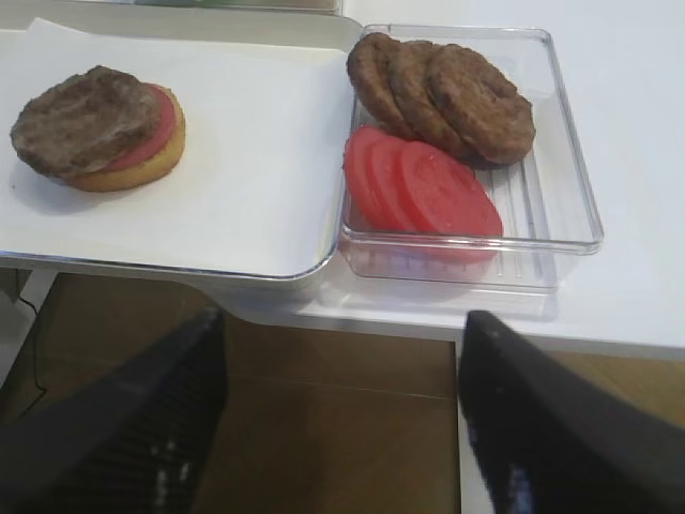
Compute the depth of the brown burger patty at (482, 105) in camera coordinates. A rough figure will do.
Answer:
approx. 337 mm
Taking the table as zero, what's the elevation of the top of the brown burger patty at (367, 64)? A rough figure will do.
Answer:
approx. 65 mm
